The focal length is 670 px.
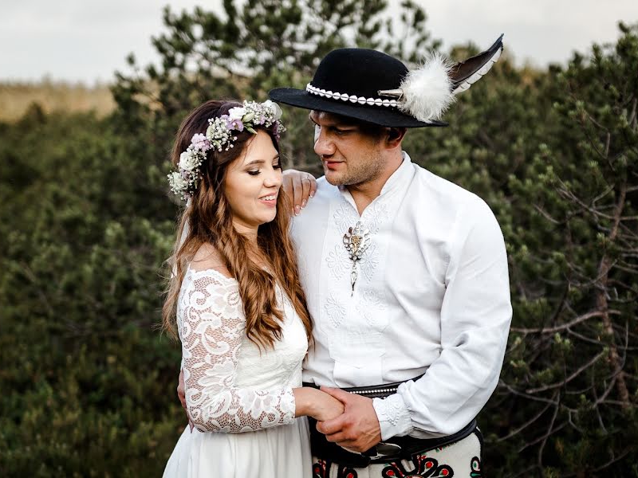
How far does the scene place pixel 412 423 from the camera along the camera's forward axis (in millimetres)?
2640

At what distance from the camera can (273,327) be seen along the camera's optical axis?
2.65 meters

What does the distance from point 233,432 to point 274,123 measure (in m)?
1.30

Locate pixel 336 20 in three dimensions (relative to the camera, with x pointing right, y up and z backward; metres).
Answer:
(0.17, 2.08, -6.40)

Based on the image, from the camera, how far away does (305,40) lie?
20.9 ft

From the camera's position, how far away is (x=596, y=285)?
4085mm

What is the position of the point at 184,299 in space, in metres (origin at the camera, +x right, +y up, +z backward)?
(-0.52, -0.23, -2.58)

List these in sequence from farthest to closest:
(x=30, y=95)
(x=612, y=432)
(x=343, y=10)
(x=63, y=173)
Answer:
(x=30, y=95), (x=63, y=173), (x=343, y=10), (x=612, y=432)

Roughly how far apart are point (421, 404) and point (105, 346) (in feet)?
16.7

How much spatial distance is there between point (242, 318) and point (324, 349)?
1.50 ft

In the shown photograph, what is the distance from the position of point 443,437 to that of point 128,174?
562 centimetres

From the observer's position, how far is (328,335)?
2829mm

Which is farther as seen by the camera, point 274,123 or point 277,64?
point 277,64

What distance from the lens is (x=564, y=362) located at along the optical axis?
3.89 m

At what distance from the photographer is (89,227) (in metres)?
7.29

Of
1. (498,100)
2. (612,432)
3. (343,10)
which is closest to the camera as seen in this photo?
(612,432)

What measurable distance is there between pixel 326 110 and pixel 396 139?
13.8 inches

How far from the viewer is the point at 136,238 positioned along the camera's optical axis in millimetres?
7128

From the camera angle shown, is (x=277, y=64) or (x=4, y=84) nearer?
(x=277, y=64)

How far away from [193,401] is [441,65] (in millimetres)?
1677

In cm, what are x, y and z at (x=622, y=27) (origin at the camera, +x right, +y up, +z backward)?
(218, 152, -486)

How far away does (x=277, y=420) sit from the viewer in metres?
2.59

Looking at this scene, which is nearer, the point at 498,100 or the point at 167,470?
the point at 167,470
